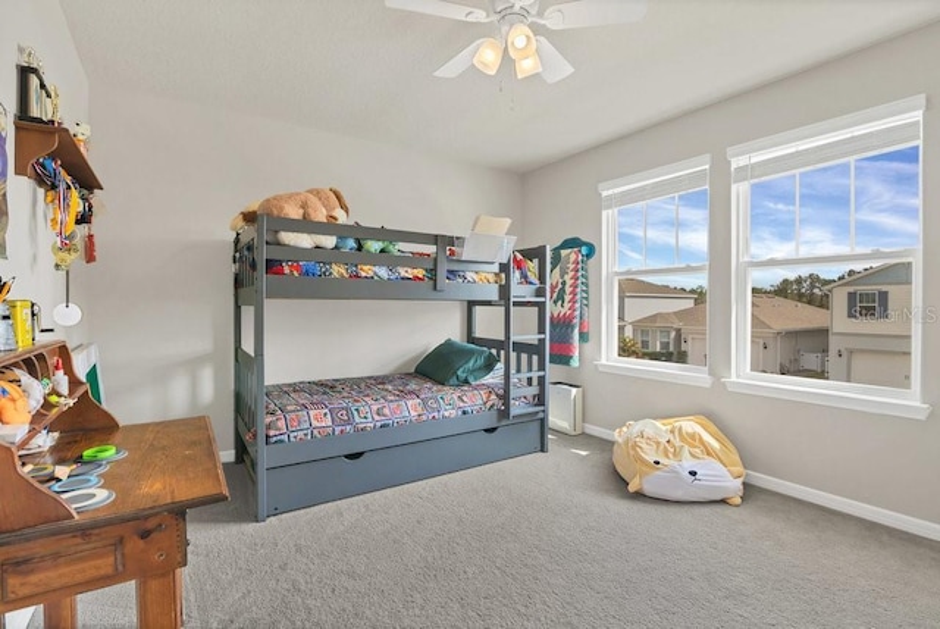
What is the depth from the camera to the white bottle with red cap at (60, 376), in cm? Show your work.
Opposite edges: (58, 356), (62, 396)
True size across the line of sight ≈ 12.4 cm
Apparent size = √((62 - 58)² + (396 - 356)²) = 40 px
Focal length ≈ 470 px
Distance = focal length · true size / apparent size = 470 · 12.4 / 40 = 145.7 cm
